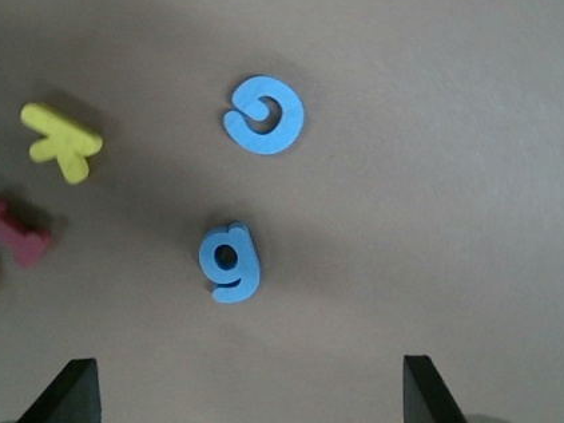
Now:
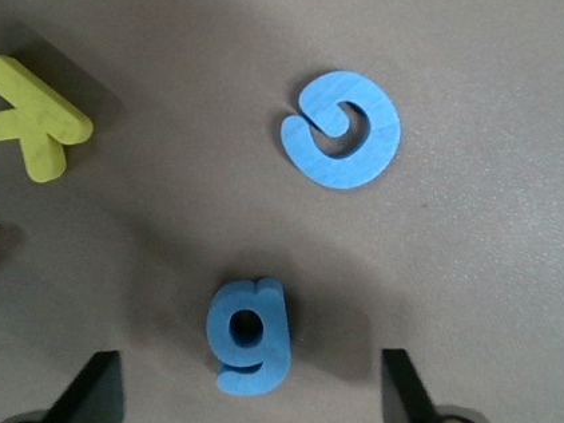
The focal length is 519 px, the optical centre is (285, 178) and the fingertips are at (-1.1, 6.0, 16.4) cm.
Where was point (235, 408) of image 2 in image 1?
[229, 314]
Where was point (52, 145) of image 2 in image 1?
[78, 157]
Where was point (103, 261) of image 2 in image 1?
[124, 230]
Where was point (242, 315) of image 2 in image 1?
[222, 248]
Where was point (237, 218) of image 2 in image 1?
[207, 185]
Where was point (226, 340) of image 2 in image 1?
[214, 267]
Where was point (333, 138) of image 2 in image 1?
[259, 121]
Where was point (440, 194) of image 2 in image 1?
[341, 147]
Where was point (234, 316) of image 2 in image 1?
[217, 249]
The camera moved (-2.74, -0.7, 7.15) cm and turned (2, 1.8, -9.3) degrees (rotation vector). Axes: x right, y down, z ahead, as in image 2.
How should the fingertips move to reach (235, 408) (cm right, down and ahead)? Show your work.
Same point in image 1: (229, 314)
Lens distortion: small
Corrected for the turn = (229, 314) rotated by (-2, -1.8, 9.3) degrees = (189, 322)
Parallax in y = 322 - 408 = -86 px
Pixels from centre = 322 - 178 = 144 px
Depth = (focal length × move down - pixels from centre × move ahead) / parallax = (519 × (-0.7) - 144 × 7.15) / (-86) = (-363.3 - 1029.6) / (-86) = -1392.9 / (-86) = 16.2 cm
Right of the camera = (x - centre x) × depth / focal length = (235 - 285) × 16.2 / 519 = -1.6 cm
Down from the camera = (y - centre y) × depth / focal length = (408 - 178) × 16.2 / 519 = 7.2 cm
From the fingertips = (right, down, depth) - fingertips = (-1.6, 7.2, 16.2) - (-1.1, 6.0, 16.4) = (-0.5, 1.2, -0.2) cm
If I closed now, would that point be between the fingertips? maybe
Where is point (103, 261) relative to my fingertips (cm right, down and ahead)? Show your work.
Same point in image 1: (124, 230)
Lens distortion: small
Corrected for the turn = (124, 230) rotated by (-2, -1.8, 9.3) degrees = (98, 220)
Parallax in y = 220 - 261 = -41 px
Pixels from centre = 220 - 178 = 42 px
Depth = (focal length × move down - pixels from centre × move ahead) / parallax = (519 × (-0.7) - 42 × 7.15) / (-41) = (-363.3 - 300.3) / (-41) = -663.6 / (-41) = 16.2 cm
Right of the camera = (x - centre x) × depth / focal length = (103 - 285) × 16.2 / 519 = -5.7 cm
Down from the camera = (y - centre y) × depth / focal length = (261 - 178) × 16.2 / 519 = 2.6 cm
From the fingertips = (right, down, depth) - fingertips = (-5.7, 2.6, 16.2) - (-1.1, 6.0, 16.4) = (-4.6, -3.4, -0.2) cm
If I closed now, would that point be between the fingertips? no
